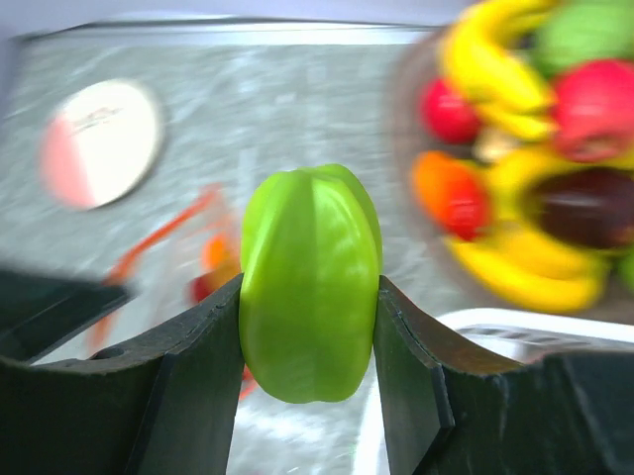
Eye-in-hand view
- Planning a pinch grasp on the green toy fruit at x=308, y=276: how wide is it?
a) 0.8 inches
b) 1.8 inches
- b
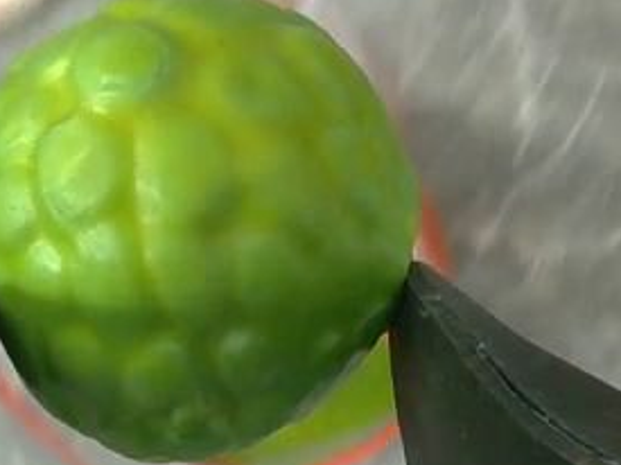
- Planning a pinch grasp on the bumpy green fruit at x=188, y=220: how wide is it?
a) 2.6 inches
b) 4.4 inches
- a
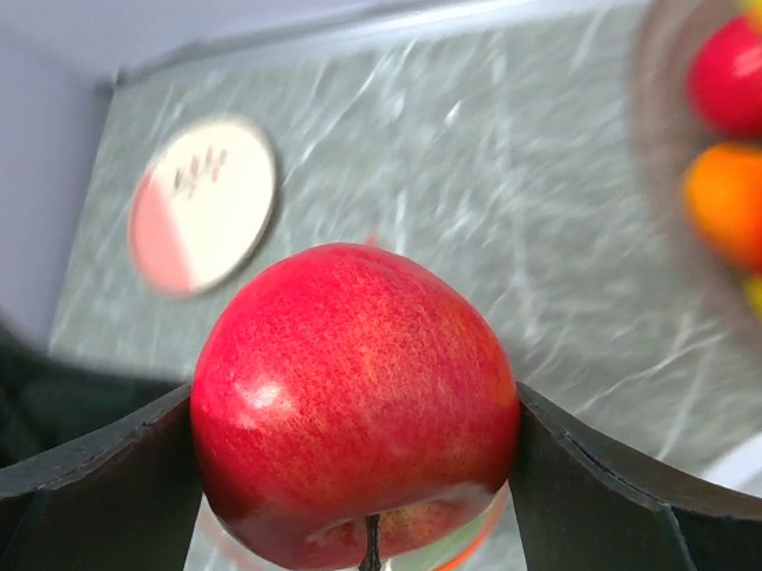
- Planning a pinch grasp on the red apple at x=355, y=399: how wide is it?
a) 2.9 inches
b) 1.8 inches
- a
